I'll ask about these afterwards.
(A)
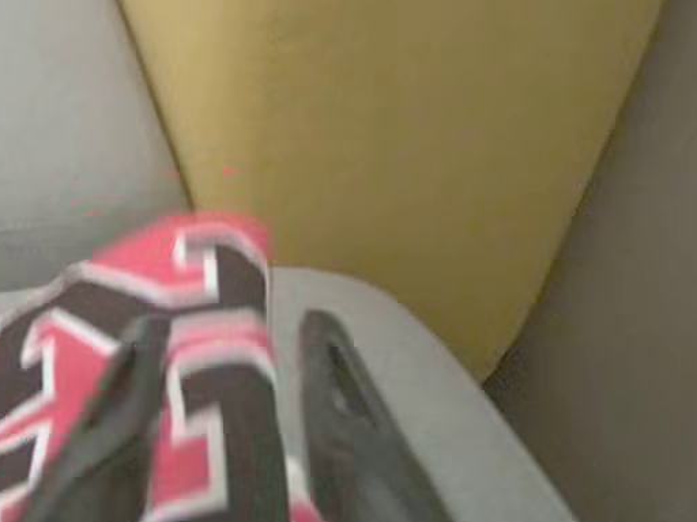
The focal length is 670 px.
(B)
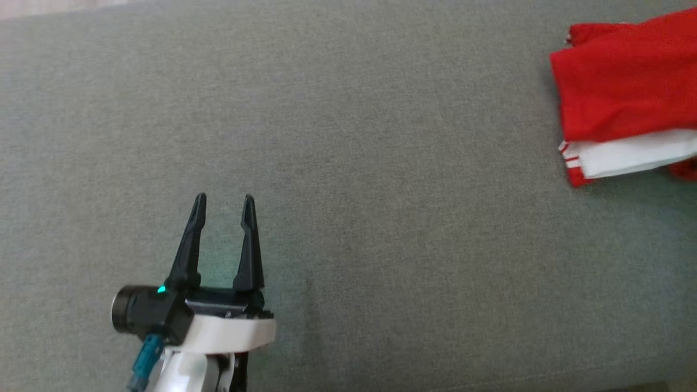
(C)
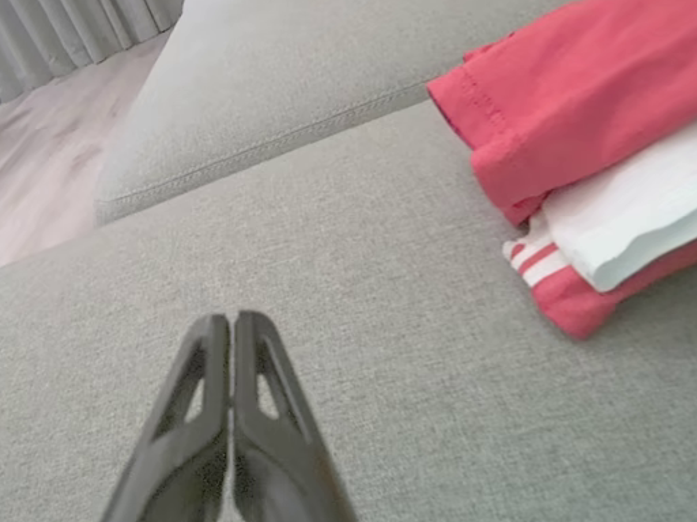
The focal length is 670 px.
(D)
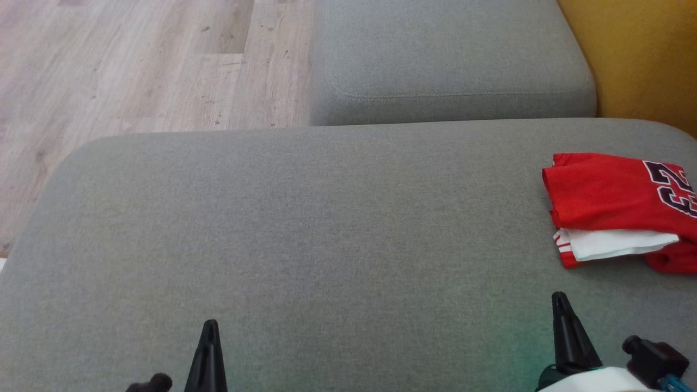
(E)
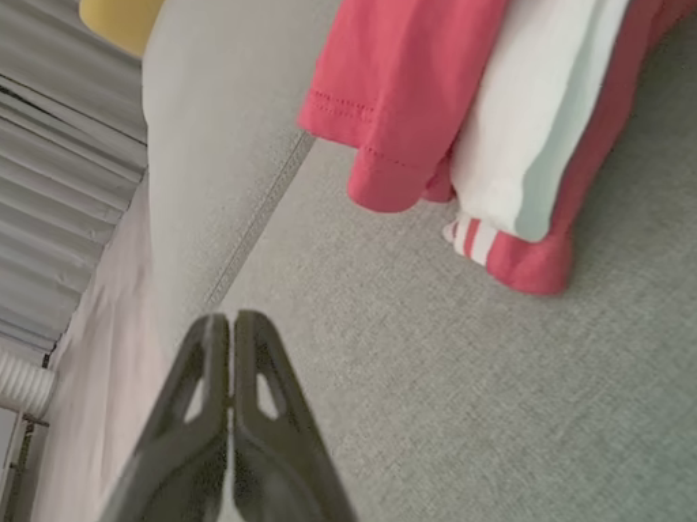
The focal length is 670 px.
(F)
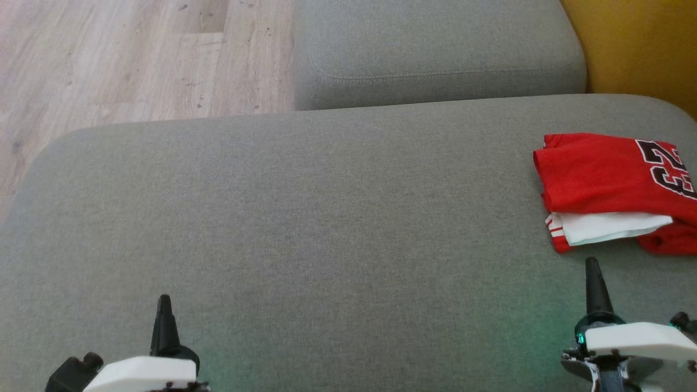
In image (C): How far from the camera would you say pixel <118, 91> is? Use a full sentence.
The camera's distance to pixel <118, 91> comes out to 273.0 cm.
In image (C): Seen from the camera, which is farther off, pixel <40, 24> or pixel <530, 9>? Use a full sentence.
Ranking pixel <40, 24> and pixel <530, 9> by depth, the farther comes out as pixel <40, 24>.
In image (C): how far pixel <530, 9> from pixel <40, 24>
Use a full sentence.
Pixel <530, 9> and pixel <40, 24> sit about 359.2 cm from each other.
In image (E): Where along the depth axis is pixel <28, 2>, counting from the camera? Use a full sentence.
The estimated depth of pixel <28, 2> from the camera is 326.3 cm.
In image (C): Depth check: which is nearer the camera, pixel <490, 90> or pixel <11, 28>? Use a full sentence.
Checking pixel <490, 90> against pixel <11, 28>, the one with less depth is pixel <490, 90>.
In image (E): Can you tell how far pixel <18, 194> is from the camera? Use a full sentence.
The z-distance from the camera to pixel <18, 194> is 362.6 cm.
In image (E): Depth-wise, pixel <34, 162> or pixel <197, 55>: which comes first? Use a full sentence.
Comparing pixel <34, 162> with pixel <197, 55>, the nearer to the camera is pixel <197, 55>.
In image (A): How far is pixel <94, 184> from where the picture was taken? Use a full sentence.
The estimated depth of pixel <94, 184> from the camera is 49.5 cm.
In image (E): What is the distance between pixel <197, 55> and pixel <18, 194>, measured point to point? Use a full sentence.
The distance separating pixel <197, 55> and pixel <18, 194> is roughly 299.1 cm.
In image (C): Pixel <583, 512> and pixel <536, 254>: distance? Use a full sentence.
In the real scene, pixel <583, 512> and pixel <536, 254> are separated by 8.9 cm, point to point.
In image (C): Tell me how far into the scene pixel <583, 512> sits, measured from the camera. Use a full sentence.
The distance between the lens and pixel <583, 512> is 18.3 cm.
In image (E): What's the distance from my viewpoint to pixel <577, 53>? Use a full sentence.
Looking through the camera, pixel <577, 53> is about 17.1 cm away.
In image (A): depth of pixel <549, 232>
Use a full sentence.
The z-distance from the camera to pixel <549, 232> is 58.2 cm.
